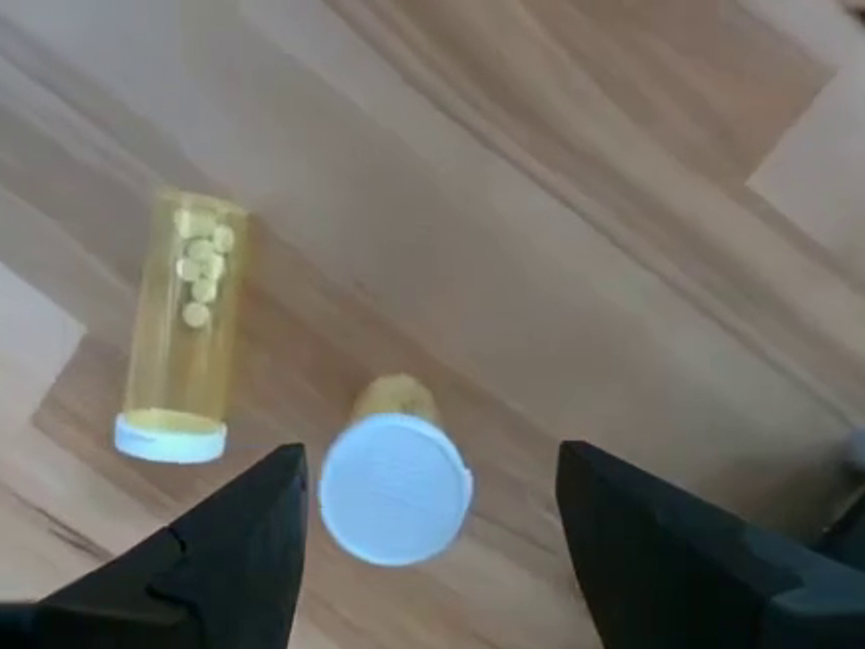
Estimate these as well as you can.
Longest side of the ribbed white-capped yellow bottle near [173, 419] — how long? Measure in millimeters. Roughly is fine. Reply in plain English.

I'd say 69 mm.

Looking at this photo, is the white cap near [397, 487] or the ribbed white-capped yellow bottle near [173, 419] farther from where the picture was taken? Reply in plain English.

The ribbed white-capped yellow bottle is deeper.

